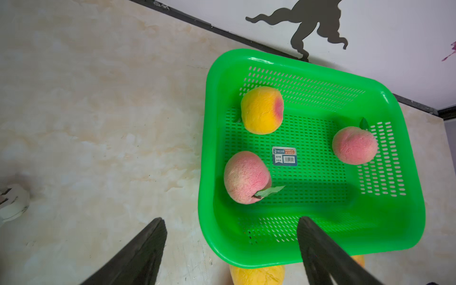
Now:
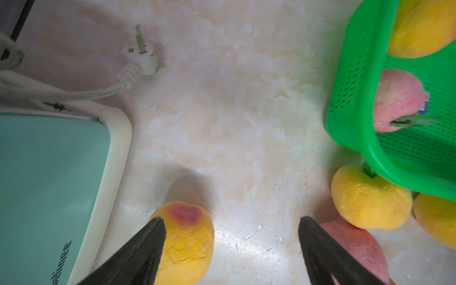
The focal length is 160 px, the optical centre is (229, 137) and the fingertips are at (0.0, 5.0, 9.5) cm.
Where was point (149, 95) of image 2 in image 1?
[22, 234]
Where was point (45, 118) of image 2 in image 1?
out of view
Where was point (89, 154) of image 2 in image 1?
out of view
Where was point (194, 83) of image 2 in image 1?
[77, 204]
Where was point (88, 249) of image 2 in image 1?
out of view
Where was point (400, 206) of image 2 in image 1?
[269, 276]
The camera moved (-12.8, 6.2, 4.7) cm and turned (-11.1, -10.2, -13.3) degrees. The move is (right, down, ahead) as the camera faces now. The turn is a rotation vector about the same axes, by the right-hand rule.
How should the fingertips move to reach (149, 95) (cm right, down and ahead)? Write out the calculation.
In image 1: (22, 234)
Lens distortion: small
Corrected for the turn = (22, 234) rotated by (11.1, 10.2, 13.3) degrees = (84, 149)
Disparity in x = 84 - 149 = -65 px
Pixels from centre = 84 - 229 = -145 px
Depth = (focal length * move right - pixels from centre * move ahead) / disparity = (160 * (-12.8) - (-145) * 4.7) / (-65) = (-2048 - (-681.5)) / (-65) = -1366.5 / (-65) = 21.0 cm
Right of the camera ≈ -10.6 cm
Down from the camera ≈ -5.2 cm
From the fingertips = (right, down, depth) - fingertips = (-10.6, -5.2, 21.0) - (0.0, 5.0, 9.5) = (-10.6, -10.2, 11.5) cm
Between the fingers? no
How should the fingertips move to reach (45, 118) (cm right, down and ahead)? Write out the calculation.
In image 1: out of view, so can't triangulate
Depth ≈ 11.5 cm
Right of the camera ≈ -13.4 cm
Down from the camera ≈ -1.3 cm
From the fingertips = (right, down, depth) - fingertips = (-13.4, -1.3, 11.5) - (0.0, 5.0, 9.5) = (-13.4, -6.3, 2.0) cm
Between the fingers? no
